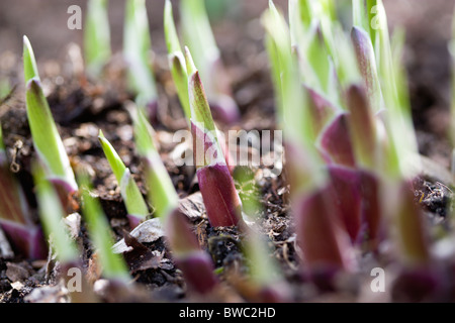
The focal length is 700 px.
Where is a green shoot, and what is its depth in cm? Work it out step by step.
Location: (46, 127)
Endpoints: (25, 38), (68, 192)
Span in the image = √((68 - 25)² + (192 - 38)²) = 160 px
True span ≈ 6.0 cm
Depth = focal length · true span / span in the image = 700 · 6.0 / 160 = 26.2 cm
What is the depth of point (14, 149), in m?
0.282
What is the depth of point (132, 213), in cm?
26.8
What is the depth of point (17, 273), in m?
0.270
